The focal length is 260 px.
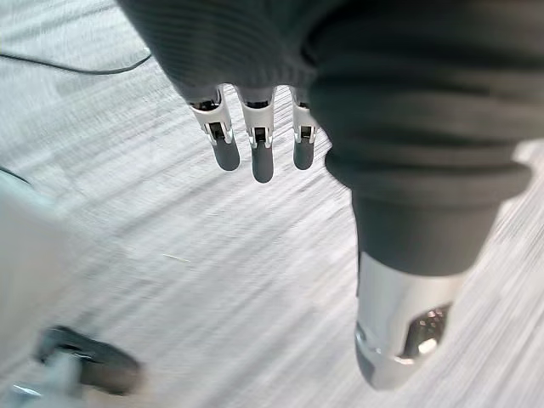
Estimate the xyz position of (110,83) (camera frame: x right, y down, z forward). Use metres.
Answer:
(-0.303, -0.231, 0.464)

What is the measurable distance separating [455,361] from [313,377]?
44.1 centimetres

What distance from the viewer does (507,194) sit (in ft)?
0.207

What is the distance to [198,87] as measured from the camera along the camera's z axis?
0.092 metres

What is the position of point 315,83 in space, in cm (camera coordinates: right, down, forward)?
(0.9, -3.0, 6.0)

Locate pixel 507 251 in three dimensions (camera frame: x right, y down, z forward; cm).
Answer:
(73.0, 12.5, 82.1)

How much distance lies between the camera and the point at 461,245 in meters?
0.064

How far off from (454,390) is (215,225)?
774 mm

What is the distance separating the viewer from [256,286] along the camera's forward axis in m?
0.515

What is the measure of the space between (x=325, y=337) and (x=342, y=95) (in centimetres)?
59.3

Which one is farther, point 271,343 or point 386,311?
point 271,343

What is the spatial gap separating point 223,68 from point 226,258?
17.80 inches

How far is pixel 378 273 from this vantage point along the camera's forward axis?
8.3cm

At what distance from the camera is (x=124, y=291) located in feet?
1.416

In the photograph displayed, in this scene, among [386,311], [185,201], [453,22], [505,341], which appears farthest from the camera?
[505,341]

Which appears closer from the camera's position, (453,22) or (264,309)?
(453,22)

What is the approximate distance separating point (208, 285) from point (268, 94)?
0.419 meters

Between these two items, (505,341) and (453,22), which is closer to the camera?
(453,22)

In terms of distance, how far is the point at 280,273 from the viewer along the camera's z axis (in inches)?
21.07

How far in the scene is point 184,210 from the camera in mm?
481

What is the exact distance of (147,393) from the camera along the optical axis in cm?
43.8

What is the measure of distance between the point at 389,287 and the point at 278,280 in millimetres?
467

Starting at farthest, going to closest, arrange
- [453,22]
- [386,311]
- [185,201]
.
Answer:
[185,201] → [386,311] → [453,22]
